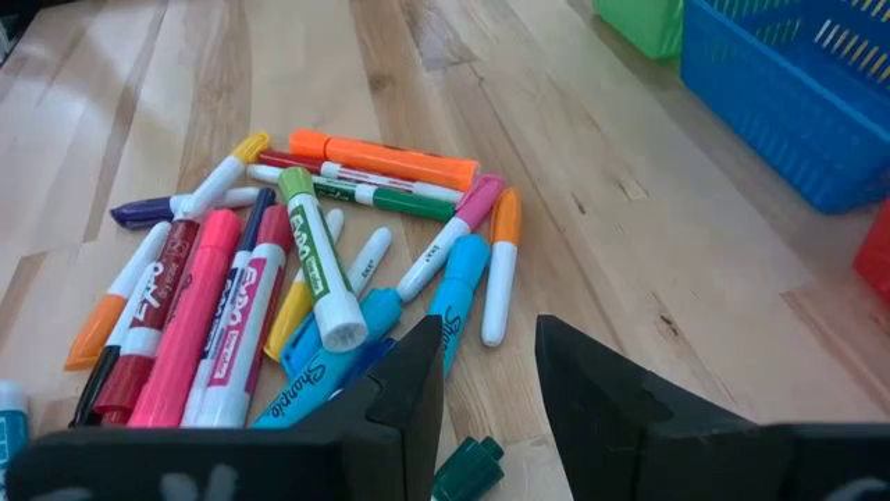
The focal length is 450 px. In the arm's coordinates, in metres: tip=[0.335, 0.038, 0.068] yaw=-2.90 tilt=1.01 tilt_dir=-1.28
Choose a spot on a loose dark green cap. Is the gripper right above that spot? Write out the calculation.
Loose dark green cap: pixel (473, 466)
Spot straight below the gripper: (492, 432)
Gap right in the image ≈ -0.008 m
Gap up in the image ≈ -0.016 m
Image right, in the arm's axes = (cos(yaw), sin(yaw)) = (cos(-2.90), sin(-2.90)) = (-0.971, -0.239)
Image up, in the arm's axes = (-sin(yaw), cos(yaw)) = (0.239, -0.971)
Move = gap right × image right + gap up × image up = -0.008 × (-0.971, -0.239) + (-0.016) × (0.239, -0.971) = (0.004, 0.017) m
Goal = tip + move = (0.335, 0.038) + (0.004, 0.017) = (0.339, 0.055) m
Length of the move = √(0.004² + 0.017²) = 0.017 m
Lined up (within 0.02 m)? 0.017 < 0.02, so yes
